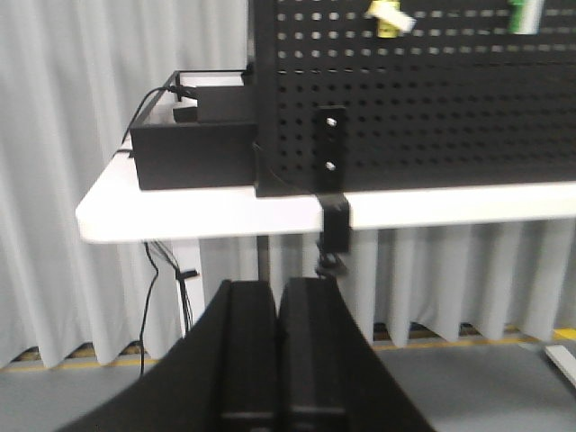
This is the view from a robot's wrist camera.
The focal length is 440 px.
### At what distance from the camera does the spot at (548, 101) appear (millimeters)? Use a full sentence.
The spot at (548, 101) sits 454 millimeters from the camera.

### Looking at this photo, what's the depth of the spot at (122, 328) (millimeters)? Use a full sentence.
The spot at (122, 328) sits 1365 millimeters from the camera.

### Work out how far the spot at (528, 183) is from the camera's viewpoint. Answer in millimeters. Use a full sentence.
The spot at (528, 183) sits 491 millimeters from the camera.

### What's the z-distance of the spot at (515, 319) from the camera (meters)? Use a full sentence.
The spot at (515, 319) is at a depth of 1.47 meters.

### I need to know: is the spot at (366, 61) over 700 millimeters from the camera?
No.

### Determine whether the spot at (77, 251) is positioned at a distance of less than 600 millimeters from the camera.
No.

